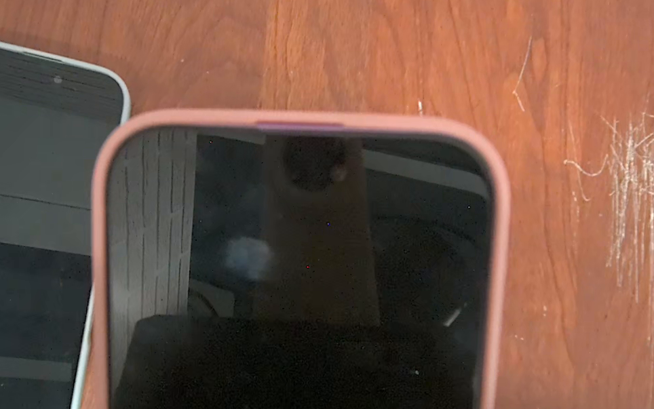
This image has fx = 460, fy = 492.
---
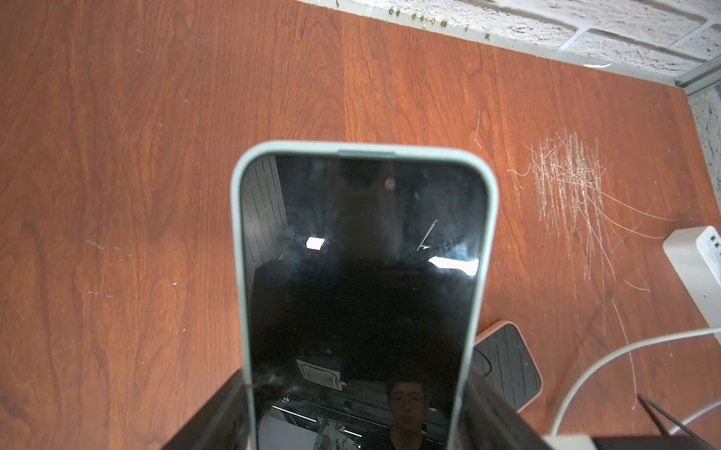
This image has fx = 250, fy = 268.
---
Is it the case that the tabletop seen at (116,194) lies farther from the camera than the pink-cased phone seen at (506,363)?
no

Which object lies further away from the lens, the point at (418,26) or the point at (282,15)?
the point at (418,26)

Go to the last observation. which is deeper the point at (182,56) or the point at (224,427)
the point at (182,56)

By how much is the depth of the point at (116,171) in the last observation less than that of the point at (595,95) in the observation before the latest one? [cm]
10.5 centimeters

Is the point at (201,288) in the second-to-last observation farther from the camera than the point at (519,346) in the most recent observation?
no

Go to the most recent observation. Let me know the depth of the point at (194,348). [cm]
20.1 centimeters

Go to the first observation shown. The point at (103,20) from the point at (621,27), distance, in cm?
33.4 centimeters

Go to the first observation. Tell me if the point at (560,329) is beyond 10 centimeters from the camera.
yes

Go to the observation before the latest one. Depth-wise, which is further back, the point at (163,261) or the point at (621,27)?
the point at (621,27)

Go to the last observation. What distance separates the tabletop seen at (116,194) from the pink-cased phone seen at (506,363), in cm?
38.5 centimeters

